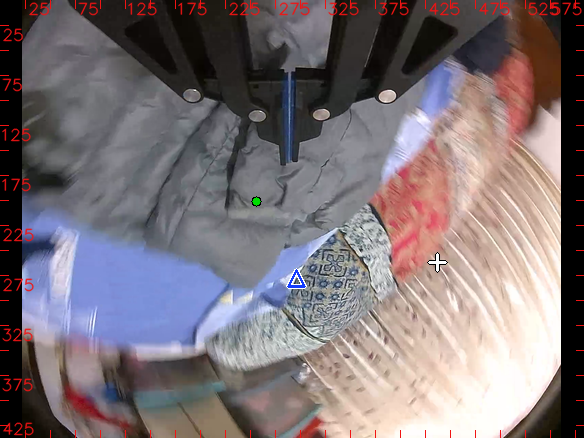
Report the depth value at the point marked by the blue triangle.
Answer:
I'd estimate 479 millimetres.
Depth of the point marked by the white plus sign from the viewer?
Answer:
Roughly 939 millimetres.
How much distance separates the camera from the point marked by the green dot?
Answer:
Its depth is about 208 millimetres.
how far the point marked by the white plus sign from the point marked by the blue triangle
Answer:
919 millimetres or so.
